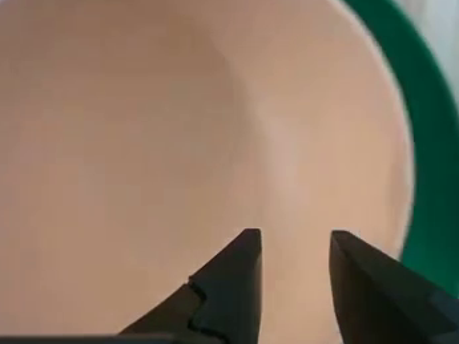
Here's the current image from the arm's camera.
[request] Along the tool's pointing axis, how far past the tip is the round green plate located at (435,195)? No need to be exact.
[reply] Approximately 9 centimeters.
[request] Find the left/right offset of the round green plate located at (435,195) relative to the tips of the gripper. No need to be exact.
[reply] For the round green plate located at (435,195): 7 centimeters to the right.
